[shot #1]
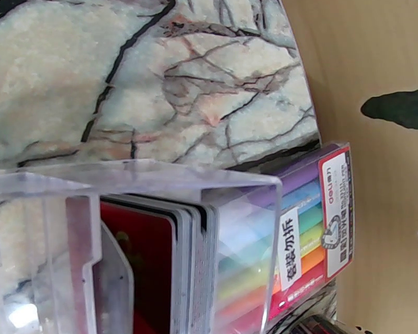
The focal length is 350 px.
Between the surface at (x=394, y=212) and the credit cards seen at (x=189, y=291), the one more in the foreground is the credit cards seen at (x=189, y=291).
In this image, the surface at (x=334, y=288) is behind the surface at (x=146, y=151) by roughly 4.3 inches.
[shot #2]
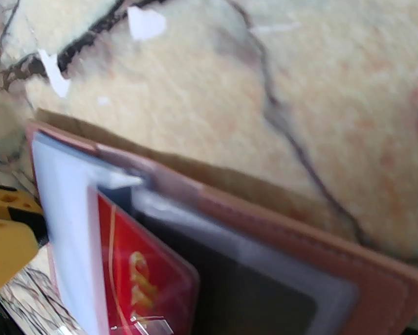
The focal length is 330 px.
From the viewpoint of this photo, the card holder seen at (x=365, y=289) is 2.3 inches away.
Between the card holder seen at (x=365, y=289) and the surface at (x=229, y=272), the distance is 1.3 inches.
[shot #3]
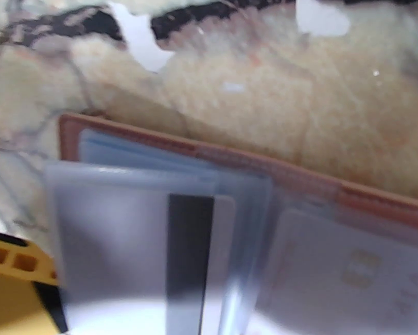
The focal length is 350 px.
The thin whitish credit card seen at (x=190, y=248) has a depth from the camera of 3.9 inches.
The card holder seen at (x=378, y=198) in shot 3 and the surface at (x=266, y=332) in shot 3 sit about 2.3 inches from each other.
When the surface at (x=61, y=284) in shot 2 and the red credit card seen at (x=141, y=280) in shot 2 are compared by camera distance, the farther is the surface at (x=61, y=284) in shot 2.
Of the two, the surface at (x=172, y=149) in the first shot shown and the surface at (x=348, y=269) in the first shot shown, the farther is the surface at (x=348, y=269) in the first shot shown.
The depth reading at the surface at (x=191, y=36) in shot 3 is 3.9 inches.
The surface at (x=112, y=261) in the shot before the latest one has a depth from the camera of 3.8 inches.
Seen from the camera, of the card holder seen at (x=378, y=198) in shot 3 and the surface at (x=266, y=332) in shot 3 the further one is the surface at (x=266, y=332) in shot 3.
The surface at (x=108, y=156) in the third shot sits 4.4 inches from the camera.
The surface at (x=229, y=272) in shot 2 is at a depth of 2.9 inches.
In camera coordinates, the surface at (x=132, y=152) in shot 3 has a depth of 4.3 inches.
